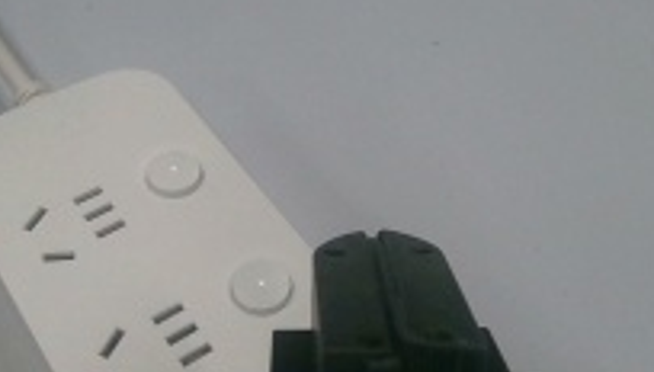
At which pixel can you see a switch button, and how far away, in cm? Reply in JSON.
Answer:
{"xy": [261, 287], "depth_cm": 16.5}

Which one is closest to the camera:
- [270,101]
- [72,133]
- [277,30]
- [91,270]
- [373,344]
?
[373,344]

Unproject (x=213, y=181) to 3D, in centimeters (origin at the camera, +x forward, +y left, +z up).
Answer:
(18.6, 3.1, 0.1)

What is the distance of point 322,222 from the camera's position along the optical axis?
0.219 metres

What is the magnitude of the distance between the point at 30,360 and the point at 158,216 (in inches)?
2.14

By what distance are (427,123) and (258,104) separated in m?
0.060

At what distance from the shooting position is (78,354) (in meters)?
0.152

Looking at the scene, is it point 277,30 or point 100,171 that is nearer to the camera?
point 100,171

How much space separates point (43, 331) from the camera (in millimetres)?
155

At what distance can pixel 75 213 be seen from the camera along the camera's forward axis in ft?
0.576

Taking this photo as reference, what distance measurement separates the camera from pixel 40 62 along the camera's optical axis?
253 mm

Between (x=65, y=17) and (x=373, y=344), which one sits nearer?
(x=373, y=344)

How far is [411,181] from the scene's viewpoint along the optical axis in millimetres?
233

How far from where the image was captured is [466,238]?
0.220 metres

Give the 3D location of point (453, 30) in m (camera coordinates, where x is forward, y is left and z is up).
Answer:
(0.282, -0.049, 0.060)

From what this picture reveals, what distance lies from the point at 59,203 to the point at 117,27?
11.2 cm

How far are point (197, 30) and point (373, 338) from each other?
213 millimetres

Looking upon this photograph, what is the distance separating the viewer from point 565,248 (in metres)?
0.221
